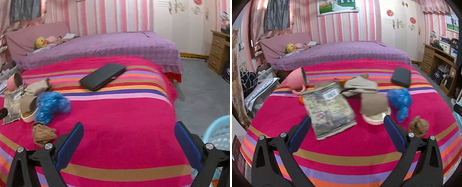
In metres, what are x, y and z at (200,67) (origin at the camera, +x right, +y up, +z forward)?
(1.573, 0.483, 1.652)

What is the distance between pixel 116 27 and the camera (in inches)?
101.89

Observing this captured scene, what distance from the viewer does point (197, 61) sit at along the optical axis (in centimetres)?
189.9

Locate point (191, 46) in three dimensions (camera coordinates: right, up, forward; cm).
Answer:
(166.1, 103.3, 196.9)

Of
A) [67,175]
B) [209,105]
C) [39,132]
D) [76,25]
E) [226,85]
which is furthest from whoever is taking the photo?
[76,25]

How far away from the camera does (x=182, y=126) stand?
90mm

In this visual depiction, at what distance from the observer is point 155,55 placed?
0.938 metres

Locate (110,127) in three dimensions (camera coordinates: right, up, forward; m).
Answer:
(-0.009, -0.062, 0.201)

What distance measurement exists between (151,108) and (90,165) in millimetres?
163

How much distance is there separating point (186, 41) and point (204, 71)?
2.864ft

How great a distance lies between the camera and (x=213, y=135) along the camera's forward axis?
180 millimetres

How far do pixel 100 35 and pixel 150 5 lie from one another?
1526 mm

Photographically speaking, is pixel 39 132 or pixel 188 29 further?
pixel 188 29

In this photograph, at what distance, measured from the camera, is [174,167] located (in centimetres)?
12.3

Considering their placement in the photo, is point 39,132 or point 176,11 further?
point 176,11

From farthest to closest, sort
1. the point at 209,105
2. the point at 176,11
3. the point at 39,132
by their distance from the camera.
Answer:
the point at 176,11
the point at 209,105
the point at 39,132

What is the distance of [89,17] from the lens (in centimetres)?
249.6

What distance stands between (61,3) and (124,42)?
2887 mm

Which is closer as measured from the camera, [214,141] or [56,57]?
[214,141]

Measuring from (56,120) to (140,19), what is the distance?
2.959 m

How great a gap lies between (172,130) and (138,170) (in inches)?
3.84

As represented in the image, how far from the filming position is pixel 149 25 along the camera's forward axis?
2435 millimetres

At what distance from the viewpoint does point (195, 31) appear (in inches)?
69.10
